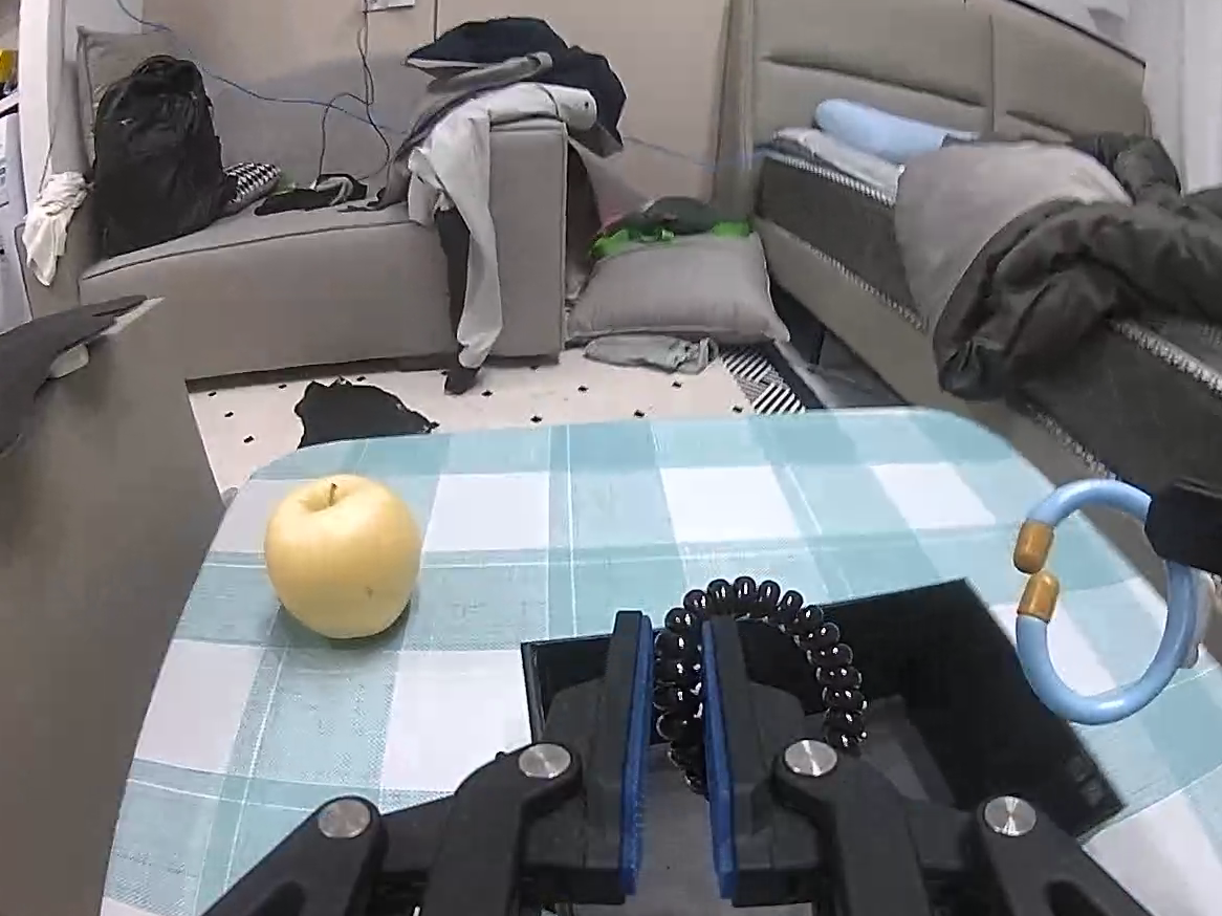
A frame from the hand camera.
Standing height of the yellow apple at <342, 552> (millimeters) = 70
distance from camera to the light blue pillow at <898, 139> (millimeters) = 1337
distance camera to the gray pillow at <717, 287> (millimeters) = 1383
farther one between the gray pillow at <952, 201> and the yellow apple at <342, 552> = gray pillow
